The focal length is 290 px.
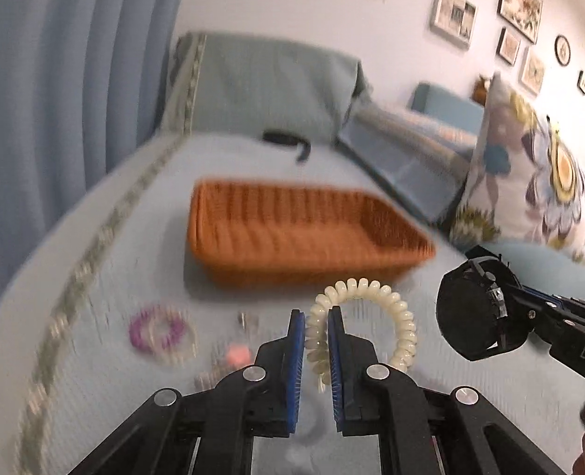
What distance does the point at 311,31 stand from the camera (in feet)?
3.579

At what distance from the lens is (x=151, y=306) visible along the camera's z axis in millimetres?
261

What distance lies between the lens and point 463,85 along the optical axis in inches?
51.77

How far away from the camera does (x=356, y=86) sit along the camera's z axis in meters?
1.167

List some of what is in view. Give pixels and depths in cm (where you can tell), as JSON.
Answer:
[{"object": "cream coil bracelet", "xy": [367, 311]}, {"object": "bedspread", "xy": [98, 311], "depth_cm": 23.8}, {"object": "pink clip", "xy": [238, 353], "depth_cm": 22.0}, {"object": "orange wicker basket", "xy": [304, 237], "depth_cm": 40.4}]

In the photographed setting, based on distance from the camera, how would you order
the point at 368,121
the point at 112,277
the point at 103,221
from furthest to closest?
1. the point at 368,121
2. the point at 103,221
3. the point at 112,277

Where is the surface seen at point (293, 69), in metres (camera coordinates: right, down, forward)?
(-0.007, -0.697, 1.050)

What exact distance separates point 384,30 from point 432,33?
0.308 metres

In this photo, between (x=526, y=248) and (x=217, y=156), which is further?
(x=217, y=156)

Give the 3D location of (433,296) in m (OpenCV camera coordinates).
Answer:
(0.190, 0.079, 0.351)

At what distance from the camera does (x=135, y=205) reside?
0.433 meters

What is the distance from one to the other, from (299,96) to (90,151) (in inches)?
32.69

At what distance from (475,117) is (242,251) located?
1.615 m

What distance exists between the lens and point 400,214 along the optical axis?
0.398 meters

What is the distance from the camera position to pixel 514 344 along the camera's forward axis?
0.369 feet

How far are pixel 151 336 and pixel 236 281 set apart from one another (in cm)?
10.1

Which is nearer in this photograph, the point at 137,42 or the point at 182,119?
the point at 137,42

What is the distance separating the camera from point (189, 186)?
52.9cm
